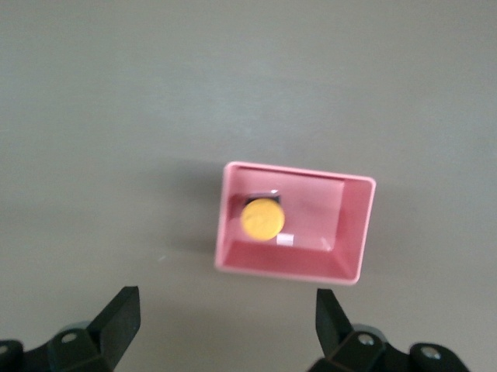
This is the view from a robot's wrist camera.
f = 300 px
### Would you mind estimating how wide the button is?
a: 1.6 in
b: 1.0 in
a

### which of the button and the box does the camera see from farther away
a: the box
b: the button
a

